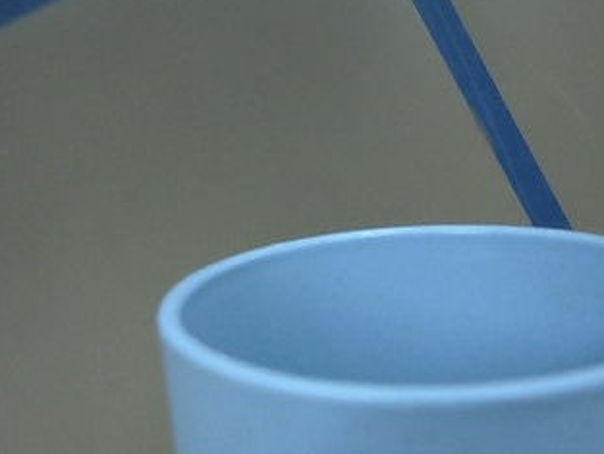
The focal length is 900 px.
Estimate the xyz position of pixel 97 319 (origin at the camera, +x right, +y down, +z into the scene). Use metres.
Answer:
(-0.055, 0.025, 0.246)

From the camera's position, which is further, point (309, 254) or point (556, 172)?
point (556, 172)

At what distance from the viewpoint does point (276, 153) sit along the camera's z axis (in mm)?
251

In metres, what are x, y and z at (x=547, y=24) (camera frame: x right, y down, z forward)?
(0.072, -0.060, 0.258)

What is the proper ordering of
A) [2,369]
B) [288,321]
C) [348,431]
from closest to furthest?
[348,431], [288,321], [2,369]

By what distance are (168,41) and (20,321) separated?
0.279ft

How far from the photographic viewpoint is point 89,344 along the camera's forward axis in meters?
0.25

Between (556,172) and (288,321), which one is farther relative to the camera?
(556,172)

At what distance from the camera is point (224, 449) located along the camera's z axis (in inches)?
5.84

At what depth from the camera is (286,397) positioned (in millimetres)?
139

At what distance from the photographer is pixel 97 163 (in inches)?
9.69

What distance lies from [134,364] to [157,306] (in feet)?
0.05

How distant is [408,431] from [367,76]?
0.469 ft

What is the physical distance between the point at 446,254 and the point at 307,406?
7.8cm

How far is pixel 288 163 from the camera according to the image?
0.25m

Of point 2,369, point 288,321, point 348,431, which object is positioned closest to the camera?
point 348,431

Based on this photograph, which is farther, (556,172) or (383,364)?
(556,172)

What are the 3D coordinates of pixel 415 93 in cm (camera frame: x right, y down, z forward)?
(3.3, -3.8, 25.4)

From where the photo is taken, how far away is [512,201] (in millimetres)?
257

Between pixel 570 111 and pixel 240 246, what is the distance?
104 millimetres

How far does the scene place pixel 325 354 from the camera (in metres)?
0.20

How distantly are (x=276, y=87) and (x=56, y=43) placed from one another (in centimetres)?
6.0

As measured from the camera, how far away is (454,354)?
20.2 centimetres
